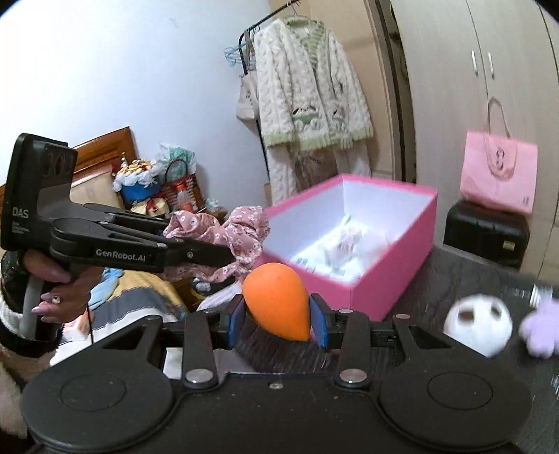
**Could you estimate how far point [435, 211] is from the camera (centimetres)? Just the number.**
37.1

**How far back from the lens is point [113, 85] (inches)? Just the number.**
40.3

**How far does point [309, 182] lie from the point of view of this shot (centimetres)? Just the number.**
166.0

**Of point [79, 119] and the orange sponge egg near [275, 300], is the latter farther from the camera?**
No.

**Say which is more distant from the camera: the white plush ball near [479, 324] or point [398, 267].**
point [398, 267]

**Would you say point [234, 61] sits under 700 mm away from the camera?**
No.

